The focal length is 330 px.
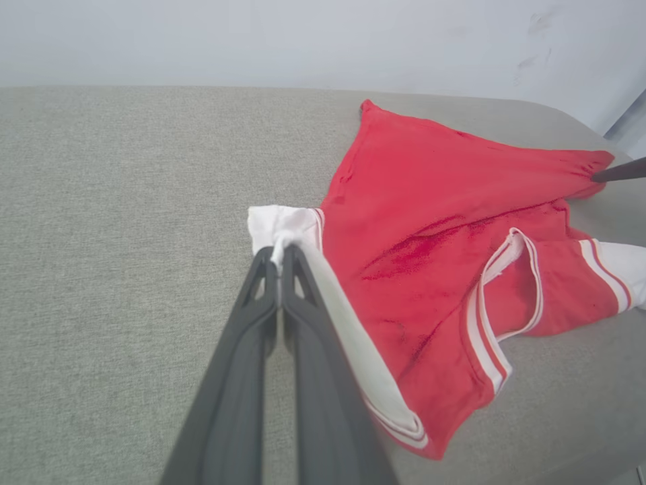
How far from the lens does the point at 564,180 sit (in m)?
0.38

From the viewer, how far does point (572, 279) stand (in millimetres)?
290

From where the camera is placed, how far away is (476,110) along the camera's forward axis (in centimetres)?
53.3

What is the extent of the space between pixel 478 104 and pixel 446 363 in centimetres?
48.5

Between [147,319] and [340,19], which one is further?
[340,19]

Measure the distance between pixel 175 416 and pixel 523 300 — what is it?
270mm

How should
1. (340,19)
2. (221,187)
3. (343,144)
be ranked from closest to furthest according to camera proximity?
1. (221,187)
2. (343,144)
3. (340,19)

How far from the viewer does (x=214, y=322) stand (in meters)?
0.22

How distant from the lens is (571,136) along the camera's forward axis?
546 millimetres

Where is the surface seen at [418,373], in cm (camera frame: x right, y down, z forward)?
(6.0, 8.3, 21.6)

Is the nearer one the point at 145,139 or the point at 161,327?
the point at 161,327

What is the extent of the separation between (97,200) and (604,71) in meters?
1.17

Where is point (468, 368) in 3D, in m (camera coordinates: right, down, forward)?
(0.091, 0.080, 0.217)

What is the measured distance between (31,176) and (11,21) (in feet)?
1.25

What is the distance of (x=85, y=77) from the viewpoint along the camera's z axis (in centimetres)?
50.3

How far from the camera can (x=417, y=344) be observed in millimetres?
234

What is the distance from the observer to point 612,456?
0.24 meters

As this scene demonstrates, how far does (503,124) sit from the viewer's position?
1.686ft

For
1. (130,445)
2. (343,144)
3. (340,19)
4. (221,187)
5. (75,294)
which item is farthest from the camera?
(340,19)

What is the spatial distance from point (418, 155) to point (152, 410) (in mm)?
348

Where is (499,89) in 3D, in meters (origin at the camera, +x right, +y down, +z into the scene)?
(0.420, -0.365, 0.802)

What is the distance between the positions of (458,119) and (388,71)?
10.37 inches

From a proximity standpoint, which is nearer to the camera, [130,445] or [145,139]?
[130,445]
